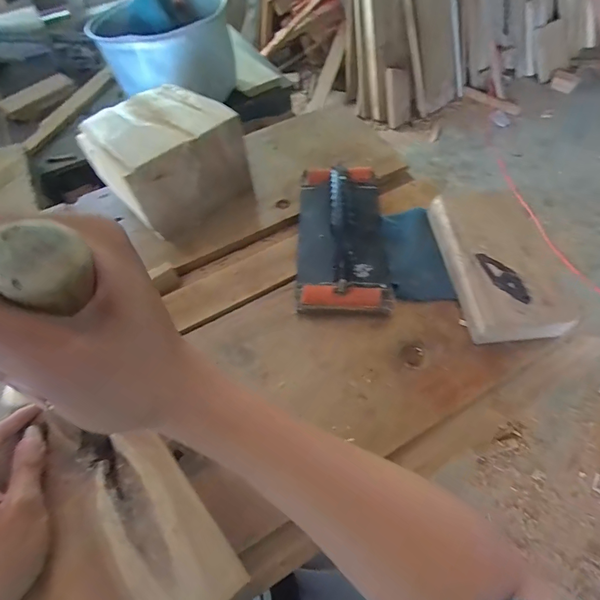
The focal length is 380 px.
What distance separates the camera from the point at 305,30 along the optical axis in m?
2.245

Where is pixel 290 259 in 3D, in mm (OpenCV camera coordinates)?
(-11, -48, 446)

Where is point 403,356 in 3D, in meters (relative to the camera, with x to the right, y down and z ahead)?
(0.103, 0.056, 0.374)

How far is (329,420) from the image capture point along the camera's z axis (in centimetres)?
34.0

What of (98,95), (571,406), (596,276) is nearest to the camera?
(98,95)

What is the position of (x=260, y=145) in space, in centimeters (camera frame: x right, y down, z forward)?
(-5.8, -23.0, 55.9)

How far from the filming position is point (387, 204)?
1.586 ft

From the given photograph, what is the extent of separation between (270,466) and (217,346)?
134 mm

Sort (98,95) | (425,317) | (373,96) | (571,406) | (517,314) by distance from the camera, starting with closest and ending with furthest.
(517,314)
(425,317)
(98,95)
(571,406)
(373,96)

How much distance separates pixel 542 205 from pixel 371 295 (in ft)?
5.770

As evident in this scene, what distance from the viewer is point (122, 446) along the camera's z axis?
0.997ft

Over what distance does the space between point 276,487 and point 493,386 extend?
0.224m

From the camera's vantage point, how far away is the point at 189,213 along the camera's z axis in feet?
1.491

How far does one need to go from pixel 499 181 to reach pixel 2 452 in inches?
80.54

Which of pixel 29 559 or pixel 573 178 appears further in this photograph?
pixel 573 178

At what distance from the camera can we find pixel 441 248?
0.423 metres

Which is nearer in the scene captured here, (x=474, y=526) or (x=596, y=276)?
(x=474, y=526)

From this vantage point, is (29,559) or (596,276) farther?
(596,276)

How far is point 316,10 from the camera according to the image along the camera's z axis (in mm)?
2229

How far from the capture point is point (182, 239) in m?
0.470

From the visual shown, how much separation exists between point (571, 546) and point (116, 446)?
51.02 inches

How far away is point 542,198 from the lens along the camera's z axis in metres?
1.755

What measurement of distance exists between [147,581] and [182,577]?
0.024m
